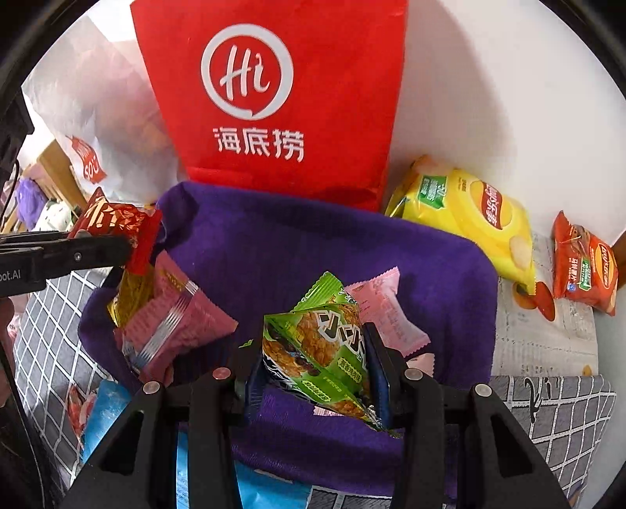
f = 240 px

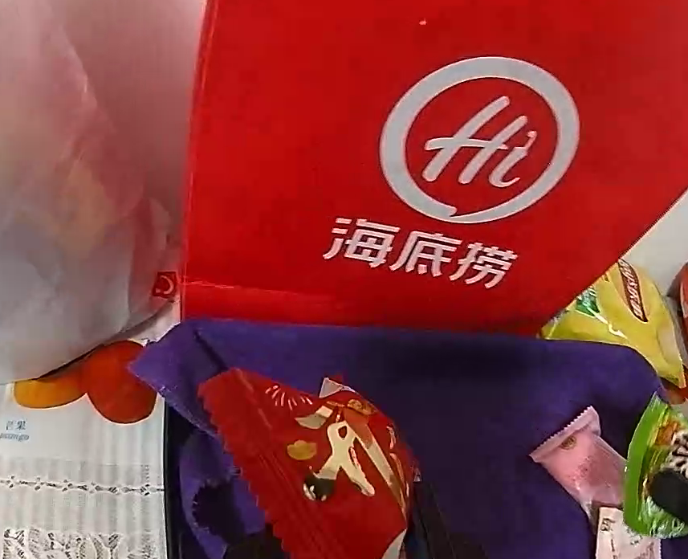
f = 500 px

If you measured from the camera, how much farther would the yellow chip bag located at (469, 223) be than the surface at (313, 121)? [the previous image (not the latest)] 4.3 cm
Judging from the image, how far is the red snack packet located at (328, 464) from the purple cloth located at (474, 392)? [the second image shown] 22.0 cm
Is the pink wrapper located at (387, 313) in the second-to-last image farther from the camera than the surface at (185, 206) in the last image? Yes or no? no
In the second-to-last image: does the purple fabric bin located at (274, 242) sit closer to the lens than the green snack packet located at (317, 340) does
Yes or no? no
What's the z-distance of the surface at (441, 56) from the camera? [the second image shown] 15.9 cm
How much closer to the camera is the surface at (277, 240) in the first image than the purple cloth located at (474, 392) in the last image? 6.5 cm
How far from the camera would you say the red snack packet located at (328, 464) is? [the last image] 9.0 cm
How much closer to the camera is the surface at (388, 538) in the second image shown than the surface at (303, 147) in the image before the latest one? 8.5 cm
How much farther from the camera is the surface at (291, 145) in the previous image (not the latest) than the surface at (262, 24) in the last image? 3.2 cm
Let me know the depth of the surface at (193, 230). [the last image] 20.9 cm
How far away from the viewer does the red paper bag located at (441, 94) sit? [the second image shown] 17.1 cm
